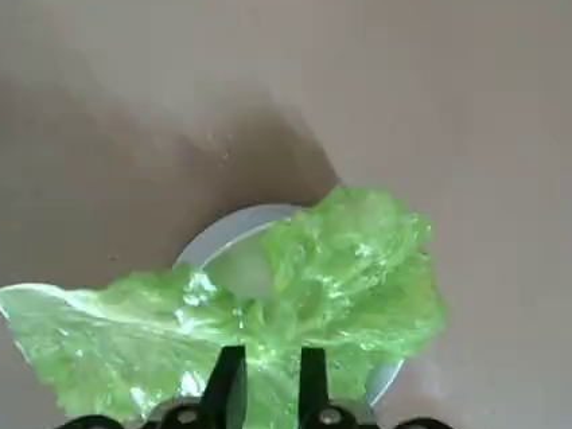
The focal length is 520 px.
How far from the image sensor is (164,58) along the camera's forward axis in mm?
200

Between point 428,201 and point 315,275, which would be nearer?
point 315,275

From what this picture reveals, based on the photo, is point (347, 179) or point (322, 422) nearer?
point (322, 422)

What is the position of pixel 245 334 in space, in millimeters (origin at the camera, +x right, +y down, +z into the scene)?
(-13, 38, 165)

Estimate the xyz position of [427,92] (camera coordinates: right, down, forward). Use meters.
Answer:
(0.068, -0.059, 0.249)

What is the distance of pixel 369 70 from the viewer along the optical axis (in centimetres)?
23.4

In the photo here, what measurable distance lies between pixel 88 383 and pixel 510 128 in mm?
235

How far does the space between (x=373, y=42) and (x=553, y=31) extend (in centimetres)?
10.8

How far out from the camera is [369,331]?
0.165 metres

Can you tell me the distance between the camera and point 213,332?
0.165 m

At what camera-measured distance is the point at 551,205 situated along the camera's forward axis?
1.010 feet

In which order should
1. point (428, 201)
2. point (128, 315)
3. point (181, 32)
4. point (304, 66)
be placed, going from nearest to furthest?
point (128, 315), point (181, 32), point (304, 66), point (428, 201)

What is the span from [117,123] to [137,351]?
0.291ft

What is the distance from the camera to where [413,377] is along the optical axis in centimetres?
31.4

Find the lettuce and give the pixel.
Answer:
[275,305]

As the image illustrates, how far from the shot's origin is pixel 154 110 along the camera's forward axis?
8.11 inches

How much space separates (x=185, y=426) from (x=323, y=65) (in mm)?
164

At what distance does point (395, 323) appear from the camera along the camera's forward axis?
0.542 feet
